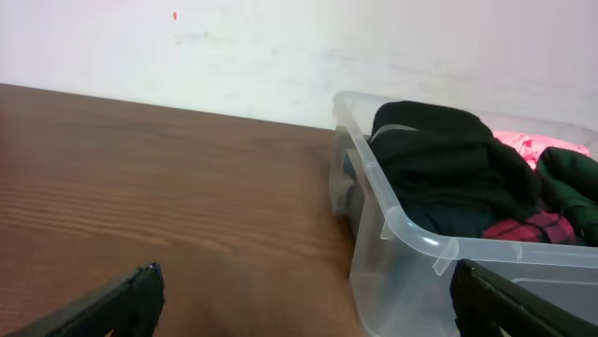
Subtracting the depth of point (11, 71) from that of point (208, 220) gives -20.0 cm.
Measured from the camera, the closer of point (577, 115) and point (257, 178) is point (257, 178).
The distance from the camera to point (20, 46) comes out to 52.2 cm.
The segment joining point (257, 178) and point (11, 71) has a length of 51.2 cm.
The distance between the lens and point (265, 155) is 49.0 cm.
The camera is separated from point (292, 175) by 45.4 cm.
